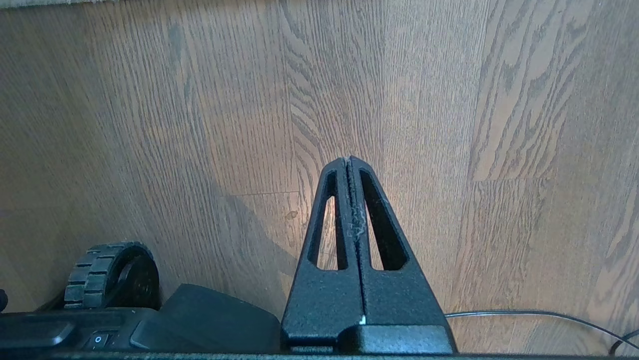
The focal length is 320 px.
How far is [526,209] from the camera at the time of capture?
48.9 centimetres

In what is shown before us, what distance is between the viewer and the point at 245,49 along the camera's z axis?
1.333 ft

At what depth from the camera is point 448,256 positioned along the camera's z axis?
1.715ft

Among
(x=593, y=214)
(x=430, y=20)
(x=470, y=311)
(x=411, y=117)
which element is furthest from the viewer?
(x=470, y=311)

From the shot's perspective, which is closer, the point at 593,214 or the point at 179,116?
the point at 179,116

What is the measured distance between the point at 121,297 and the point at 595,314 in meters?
0.79

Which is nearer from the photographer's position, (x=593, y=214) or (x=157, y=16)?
(x=157, y=16)

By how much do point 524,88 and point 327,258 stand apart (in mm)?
377

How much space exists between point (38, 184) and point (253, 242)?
13.31 inches

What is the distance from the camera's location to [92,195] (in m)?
0.50

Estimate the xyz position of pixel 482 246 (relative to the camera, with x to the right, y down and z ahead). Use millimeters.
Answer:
(262, 100, 514)

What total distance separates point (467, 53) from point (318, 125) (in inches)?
8.26

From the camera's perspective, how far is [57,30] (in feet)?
1.31

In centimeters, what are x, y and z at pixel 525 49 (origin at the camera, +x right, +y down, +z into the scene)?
(25.8, -16.9, 39.9)

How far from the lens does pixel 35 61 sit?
0.41 meters

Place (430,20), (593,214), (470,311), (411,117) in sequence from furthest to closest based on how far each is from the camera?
(470,311) > (593,214) > (411,117) > (430,20)

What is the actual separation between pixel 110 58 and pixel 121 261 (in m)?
0.28

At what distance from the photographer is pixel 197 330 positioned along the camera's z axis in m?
0.44

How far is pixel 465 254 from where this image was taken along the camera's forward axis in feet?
1.71

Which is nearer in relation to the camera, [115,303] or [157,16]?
[157,16]

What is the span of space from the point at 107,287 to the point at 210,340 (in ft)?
0.51

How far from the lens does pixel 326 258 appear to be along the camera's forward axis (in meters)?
0.54

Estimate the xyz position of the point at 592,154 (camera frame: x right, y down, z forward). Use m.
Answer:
(0.392, -0.042, 0.456)
